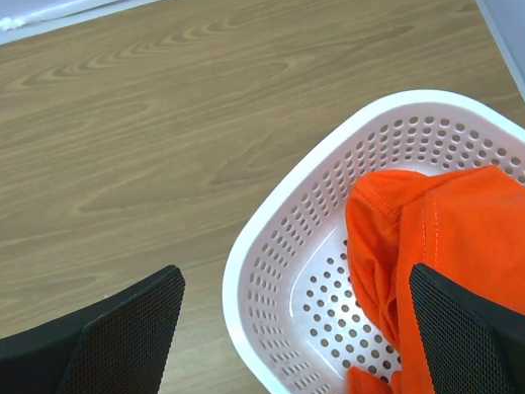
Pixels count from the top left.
need to line the fingers up with the white perforated plastic basket at (248,282), which way, left or right? Answer: left
With 9 cm more along my pointing direction, would I still be short of the white perforated plastic basket at (248,282)? Answer: No
